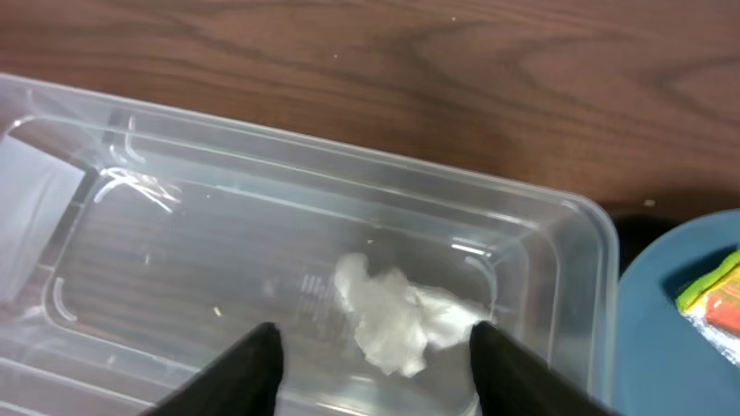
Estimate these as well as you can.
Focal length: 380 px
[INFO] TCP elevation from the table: 151mm.
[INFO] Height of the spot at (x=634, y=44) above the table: 0mm.
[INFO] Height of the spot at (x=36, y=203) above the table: 36mm.
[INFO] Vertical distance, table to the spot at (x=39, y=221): 27mm.
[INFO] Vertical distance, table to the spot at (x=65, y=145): 45mm.
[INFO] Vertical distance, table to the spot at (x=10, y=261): 26mm.
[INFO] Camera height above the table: 252mm.
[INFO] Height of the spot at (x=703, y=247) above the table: 32mm.
